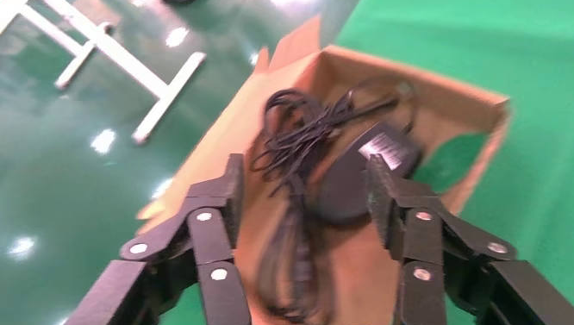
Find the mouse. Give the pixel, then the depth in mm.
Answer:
(349, 183), 344 mm

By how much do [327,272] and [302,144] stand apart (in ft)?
0.415

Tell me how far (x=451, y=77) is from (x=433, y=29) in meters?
0.064

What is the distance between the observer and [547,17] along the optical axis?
1.155 ft

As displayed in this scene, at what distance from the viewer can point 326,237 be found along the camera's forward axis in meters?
0.357

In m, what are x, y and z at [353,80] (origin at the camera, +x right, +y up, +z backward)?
(0.070, 0.087, -0.397)

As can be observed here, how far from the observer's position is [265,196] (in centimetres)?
39.9

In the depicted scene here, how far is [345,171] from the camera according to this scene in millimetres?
352

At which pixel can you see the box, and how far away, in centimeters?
(365, 277), 32.9 centimeters

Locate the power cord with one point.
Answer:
[291, 259]

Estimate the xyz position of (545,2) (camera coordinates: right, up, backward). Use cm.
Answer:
(24.8, 15.4, -35.9)

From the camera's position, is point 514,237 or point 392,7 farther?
point 392,7

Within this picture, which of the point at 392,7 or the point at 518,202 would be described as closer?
the point at 518,202

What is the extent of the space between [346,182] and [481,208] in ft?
0.377

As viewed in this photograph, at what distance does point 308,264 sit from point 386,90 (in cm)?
18.6

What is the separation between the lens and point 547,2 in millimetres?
358

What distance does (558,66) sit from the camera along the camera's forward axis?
13.01 inches

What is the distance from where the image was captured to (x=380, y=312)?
312 mm

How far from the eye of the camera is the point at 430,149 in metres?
0.344
